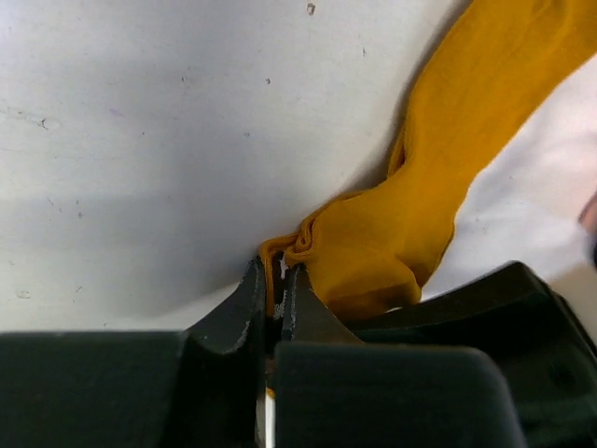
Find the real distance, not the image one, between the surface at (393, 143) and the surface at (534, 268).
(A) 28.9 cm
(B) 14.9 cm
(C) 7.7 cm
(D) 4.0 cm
A
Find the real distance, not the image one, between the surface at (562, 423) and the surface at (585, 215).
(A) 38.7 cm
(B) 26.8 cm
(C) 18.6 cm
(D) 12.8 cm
B
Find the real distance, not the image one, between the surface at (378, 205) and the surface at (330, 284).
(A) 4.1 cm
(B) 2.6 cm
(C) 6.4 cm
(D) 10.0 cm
A
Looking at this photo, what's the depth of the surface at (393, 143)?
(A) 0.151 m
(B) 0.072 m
A
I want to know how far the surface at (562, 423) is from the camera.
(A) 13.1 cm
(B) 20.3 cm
A
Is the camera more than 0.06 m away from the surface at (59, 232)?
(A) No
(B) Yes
B
